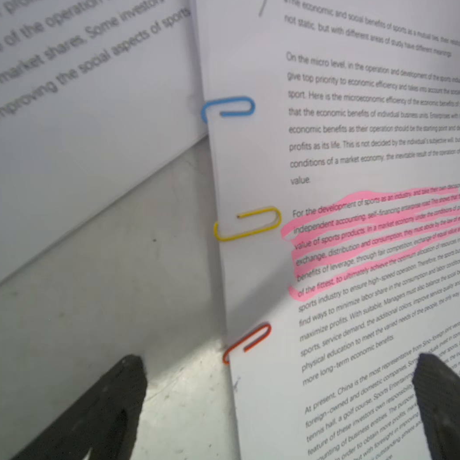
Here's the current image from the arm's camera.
How far apart are the jaw tips and the blue clip at pixel (x=239, y=98)? The gap is 8.6 centimetres.
How far apart are the jaw tips and the yellow paperclip at pixel (x=271, y=208)? The gap is 5.1 centimetres.
